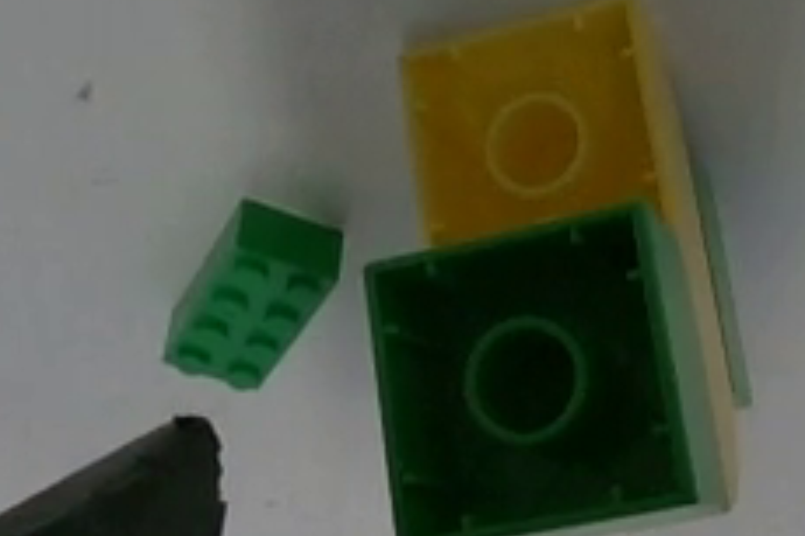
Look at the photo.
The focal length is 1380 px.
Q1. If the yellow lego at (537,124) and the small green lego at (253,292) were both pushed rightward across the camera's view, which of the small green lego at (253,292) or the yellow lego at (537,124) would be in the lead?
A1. the yellow lego

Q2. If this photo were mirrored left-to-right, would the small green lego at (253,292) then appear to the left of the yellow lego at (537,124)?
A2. no

